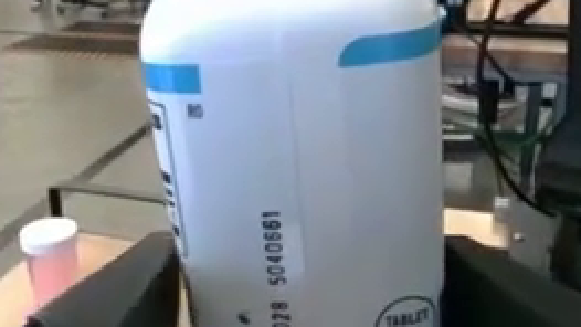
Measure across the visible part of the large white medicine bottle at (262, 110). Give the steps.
Physical size ≈ 3.6 cm
Opposite edges: (150, 117), (439, 99)
Size in pixels = √((439 - 150)² + (117 - 99)²) = 290 px
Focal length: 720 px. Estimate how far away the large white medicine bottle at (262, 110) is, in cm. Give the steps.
Depth = focal length × physical size / size in pixels = 720 × 3.6 / 290 = 8.9 cm
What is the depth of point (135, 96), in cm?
414.9
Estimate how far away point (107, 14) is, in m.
6.028
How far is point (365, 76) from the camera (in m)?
0.084
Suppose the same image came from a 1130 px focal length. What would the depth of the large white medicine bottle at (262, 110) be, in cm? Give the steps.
Depth = focal length × physical size / size in pixels = 1130 × 3.6 / 290 = 14.0 cm
